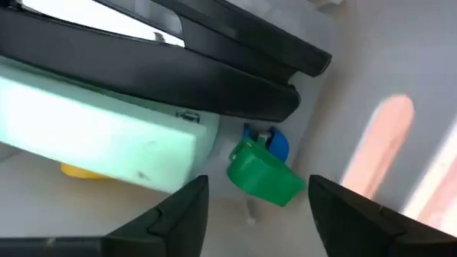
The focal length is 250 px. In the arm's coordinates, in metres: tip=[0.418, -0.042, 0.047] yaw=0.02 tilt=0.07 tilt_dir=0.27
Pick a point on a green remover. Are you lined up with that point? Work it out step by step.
Green remover: at (264, 175)
Where the gripper would land: (251, 163)
Gap right in the image ≈ 0.007 m
Gap up in the image ≈ -0.007 m
Image right, in the arm's axes = (cos(yaw), sin(yaw)) = (cos(0.02), sin(0.02)) = (1.000, 0.020)
Image up, in the arm's axes = (-sin(yaw), cos(yaw)) = (-0.020, 1.000)
Move = gap right · image right + gap up · image up = 0.007 · (1.000, 0.020) + (-0.007) · (-0.020, 1.000) = (0.007, -0.007) m
Goal = tip + move = (0.418, -0.042) + (0.007, -0.007) = (0.425, -0.049) m
Distance to move = √(0.007² + (-0.007)²) = 0.010 m
Lined up (within 0.02 m)? 0.010 < 0.02, so yes
